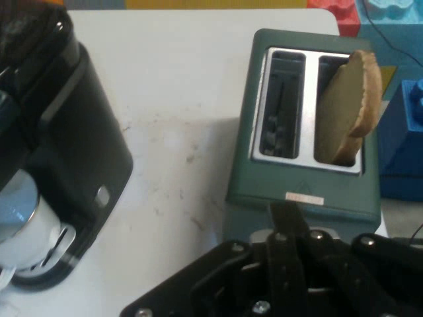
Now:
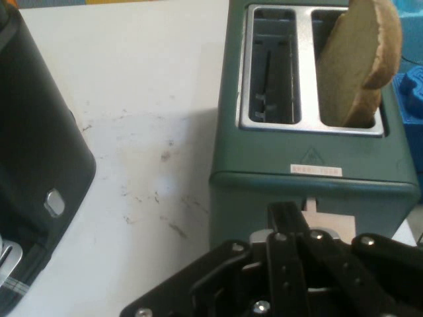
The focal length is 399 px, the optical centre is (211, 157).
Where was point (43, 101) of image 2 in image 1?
[99, 119]
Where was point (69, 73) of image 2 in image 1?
[111, 77]
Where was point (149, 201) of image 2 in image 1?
[175, 197]
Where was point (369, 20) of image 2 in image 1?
[358, 82]
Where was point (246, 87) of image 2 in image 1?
[259, 124]
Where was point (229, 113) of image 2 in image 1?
[244, 146]
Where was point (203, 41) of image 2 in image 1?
[229, 53]
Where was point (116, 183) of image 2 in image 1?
[149, 179]
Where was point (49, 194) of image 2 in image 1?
[99, 189]
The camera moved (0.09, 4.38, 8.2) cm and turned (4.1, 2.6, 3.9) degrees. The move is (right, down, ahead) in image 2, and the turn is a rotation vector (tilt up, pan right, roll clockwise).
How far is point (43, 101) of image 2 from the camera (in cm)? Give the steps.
Same point in image 1: (99, 119)
Lens distortion: small
Corrected for the turn = (99, 119) rotated by (-4.1, -2.6, -3.9) degrees = (78, 156)
Shift in y = 156 - 101 = 55 px
Pixels from centre = 156 - 157 = -1 px
Depth = (focal length * move down - pixels from centre * move ahead) / shift = (399 * 4.38 - (-1) * 8.2) / 55 = (1747.62 - (-8.2)) / 55 = 1755.82 / 55 = 31.9 cm
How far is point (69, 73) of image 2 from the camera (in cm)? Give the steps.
Same point in image 1: (111, 77)
Lens distortion: small
Corrected for the turn = (111, 77) rotated by (-4.1, -2.6, -3.9) degrees = (88, 113)
Shift in y = 113 - 73 = 40 px
Pixels from centre = 113 - 157 = -44 px
Depth = (focal length * move down - pixels from centre * move ahead) / shift = (399 * 4.38 - (-44) * 8.2) / 40 = (1747.62 - (-360.8)) / 40 = 2108.42 / 40 = 52.7 cm
